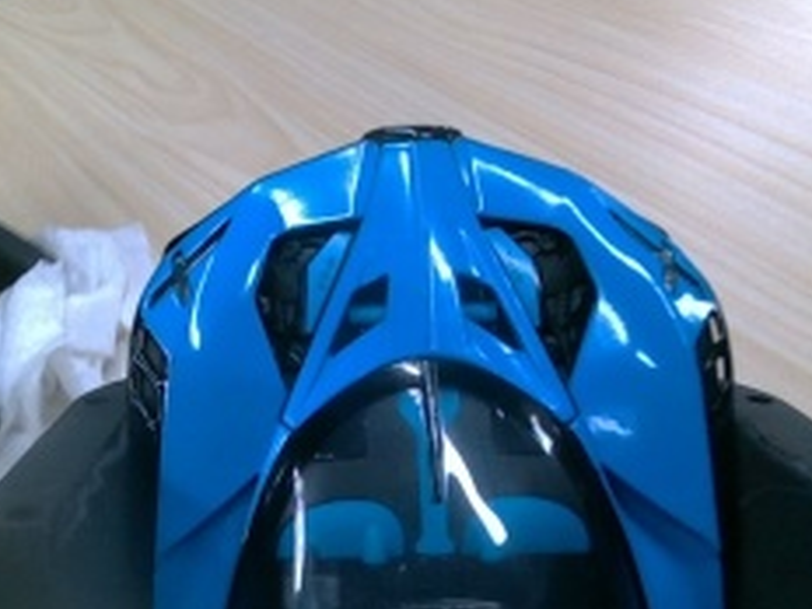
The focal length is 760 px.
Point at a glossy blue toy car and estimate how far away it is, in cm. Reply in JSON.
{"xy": [428, 376], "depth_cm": 7.1}
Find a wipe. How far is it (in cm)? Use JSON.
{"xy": [47, 351], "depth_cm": 20.8}
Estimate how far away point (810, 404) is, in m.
0.187
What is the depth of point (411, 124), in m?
0.295
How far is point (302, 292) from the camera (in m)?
0.076
